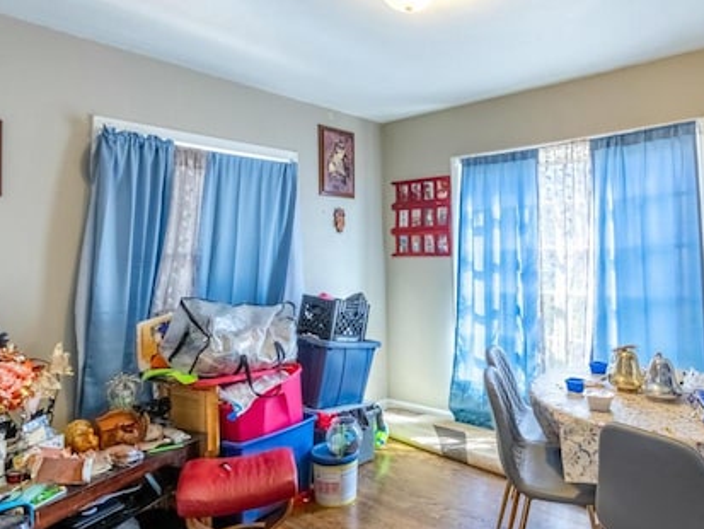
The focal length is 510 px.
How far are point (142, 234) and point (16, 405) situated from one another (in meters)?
1.03

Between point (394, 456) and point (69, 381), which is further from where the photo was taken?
point (394, 456)

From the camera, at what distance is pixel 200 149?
10.2 feet

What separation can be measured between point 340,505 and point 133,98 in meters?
2.45

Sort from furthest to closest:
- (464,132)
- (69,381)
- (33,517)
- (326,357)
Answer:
1. (464,132)
2. (326,357)
3. (69,381)
4. (33,517)

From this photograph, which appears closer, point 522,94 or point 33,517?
point 33,517

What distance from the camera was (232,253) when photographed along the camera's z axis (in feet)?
10.5

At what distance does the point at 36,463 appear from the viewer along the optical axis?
6.75ft

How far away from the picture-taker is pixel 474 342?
3.71 m

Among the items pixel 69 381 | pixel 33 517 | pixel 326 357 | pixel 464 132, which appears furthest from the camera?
pixel 464 132

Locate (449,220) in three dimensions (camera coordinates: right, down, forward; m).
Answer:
(0.76, -0.34, 3.89)

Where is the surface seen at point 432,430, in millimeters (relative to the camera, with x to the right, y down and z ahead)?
(593, 1208, 3663)

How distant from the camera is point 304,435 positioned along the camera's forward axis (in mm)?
2887

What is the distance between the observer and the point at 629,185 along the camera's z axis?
9.62 feet

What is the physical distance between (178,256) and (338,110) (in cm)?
175

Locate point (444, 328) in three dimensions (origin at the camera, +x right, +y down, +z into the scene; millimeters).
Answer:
(734, 501, 3951)

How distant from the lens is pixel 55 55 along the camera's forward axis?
261cm

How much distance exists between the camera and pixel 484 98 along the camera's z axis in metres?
3.63

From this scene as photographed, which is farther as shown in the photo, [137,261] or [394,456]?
[394,456]

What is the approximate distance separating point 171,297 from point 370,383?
6.12 feet

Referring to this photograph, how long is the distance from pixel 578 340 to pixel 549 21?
192 centimetres

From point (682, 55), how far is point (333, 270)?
2.63 metres

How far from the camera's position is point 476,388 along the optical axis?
371 cm
